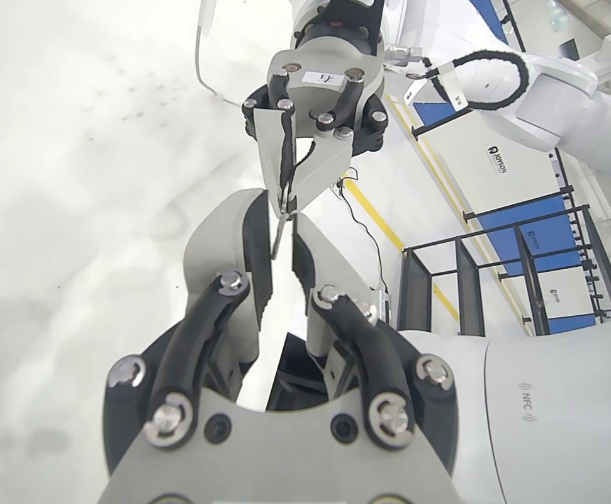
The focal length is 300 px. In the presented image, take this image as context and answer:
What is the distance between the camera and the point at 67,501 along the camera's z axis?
175mm

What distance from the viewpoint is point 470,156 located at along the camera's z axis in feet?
11.547

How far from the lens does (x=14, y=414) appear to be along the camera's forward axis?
6.40 inches

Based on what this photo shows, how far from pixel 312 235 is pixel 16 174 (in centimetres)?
20.4

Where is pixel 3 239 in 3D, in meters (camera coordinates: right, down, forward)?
(-0.185, -0.006, 0.167)

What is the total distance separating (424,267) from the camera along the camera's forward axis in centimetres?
261.7

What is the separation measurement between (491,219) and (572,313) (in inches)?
57.55

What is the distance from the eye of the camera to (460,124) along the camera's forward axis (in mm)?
3269

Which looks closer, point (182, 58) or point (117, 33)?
point (117, 33)

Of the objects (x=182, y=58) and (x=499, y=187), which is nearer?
(x=182, y=58)

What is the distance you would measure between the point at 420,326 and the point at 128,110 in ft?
7.663

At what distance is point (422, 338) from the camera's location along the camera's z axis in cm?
47.5

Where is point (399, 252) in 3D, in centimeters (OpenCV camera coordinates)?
(75.5, -0.3, 248.4)

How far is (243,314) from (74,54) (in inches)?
10.62

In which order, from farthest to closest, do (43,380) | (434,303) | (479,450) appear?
(434,303), (479,450), (43,380)

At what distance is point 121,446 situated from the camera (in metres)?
0.063

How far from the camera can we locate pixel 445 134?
11.160 ft

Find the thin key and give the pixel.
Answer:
(277, 238)
